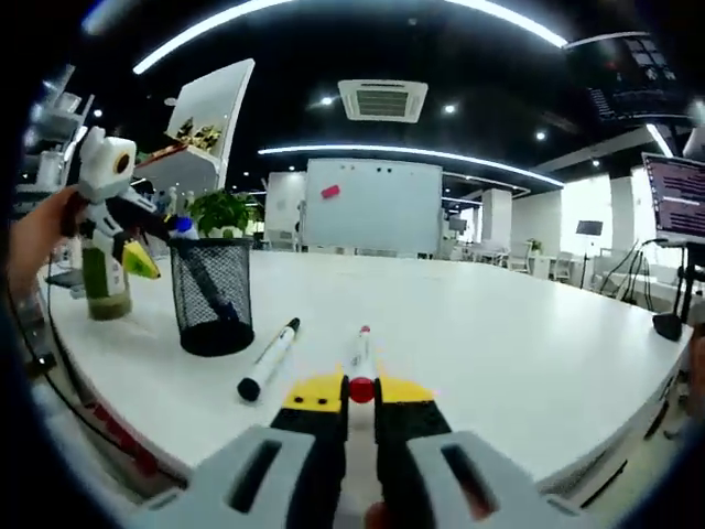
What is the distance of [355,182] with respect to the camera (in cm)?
142.3

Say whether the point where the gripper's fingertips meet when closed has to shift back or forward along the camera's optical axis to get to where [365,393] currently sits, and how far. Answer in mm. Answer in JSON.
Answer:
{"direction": "back", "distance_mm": 25}

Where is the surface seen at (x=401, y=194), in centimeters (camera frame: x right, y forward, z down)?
(23.2, 142.4, -44.5)

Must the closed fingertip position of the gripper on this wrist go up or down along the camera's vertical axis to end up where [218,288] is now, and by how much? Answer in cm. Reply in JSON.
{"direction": "up", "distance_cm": 3.6}

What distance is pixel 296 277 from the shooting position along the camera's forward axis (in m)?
0.539

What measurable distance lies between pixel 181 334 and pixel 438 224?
1.477m

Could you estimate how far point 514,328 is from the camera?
0.246m

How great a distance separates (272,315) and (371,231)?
1235 millimetres

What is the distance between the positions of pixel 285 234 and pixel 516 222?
624.3 centimetres

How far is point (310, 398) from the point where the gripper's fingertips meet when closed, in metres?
0.061

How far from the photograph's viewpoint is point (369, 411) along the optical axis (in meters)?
0.121

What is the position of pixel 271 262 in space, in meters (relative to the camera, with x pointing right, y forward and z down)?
(-0.327, 0.766, -0.005)

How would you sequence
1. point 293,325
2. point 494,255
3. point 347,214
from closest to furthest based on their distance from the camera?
point 293,325 → point 347,214 → point 494,255

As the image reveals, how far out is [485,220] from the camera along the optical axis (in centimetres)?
590.5

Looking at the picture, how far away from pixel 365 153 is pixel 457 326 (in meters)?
4.920

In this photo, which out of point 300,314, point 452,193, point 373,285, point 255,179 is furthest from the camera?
point 452,193

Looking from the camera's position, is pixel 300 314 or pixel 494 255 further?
pixel 494 255

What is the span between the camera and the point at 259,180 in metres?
5.150

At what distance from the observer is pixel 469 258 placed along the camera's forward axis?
5.027 meters

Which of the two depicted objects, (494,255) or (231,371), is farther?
(494,255)

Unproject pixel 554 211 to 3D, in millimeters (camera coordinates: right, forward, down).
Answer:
(4682, 4202, -1314)

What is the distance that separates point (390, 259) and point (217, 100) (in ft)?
4.966

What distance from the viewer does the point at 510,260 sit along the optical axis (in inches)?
132.63

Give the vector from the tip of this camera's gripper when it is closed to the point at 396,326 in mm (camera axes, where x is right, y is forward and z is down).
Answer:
(25, 137, 18)

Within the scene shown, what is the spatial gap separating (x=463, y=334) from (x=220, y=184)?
54.46 inches

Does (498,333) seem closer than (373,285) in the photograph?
Yes

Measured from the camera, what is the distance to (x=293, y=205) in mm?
5028
